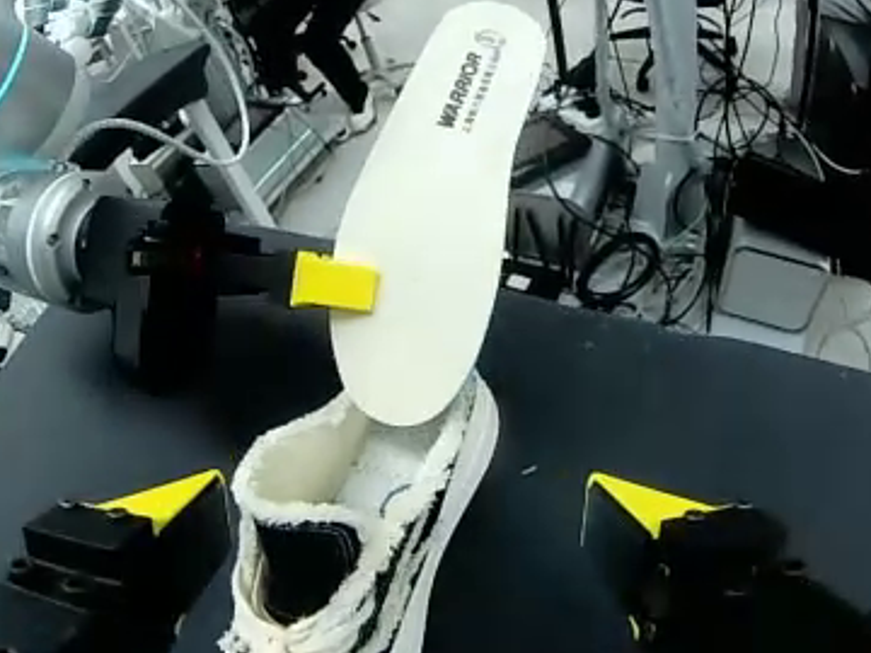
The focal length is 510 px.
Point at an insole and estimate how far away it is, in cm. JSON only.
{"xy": [429, 218], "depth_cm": 24.3}
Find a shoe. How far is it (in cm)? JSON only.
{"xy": [354, 579], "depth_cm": 17.9}
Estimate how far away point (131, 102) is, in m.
1.085
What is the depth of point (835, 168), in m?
0.820
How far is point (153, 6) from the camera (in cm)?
154.6
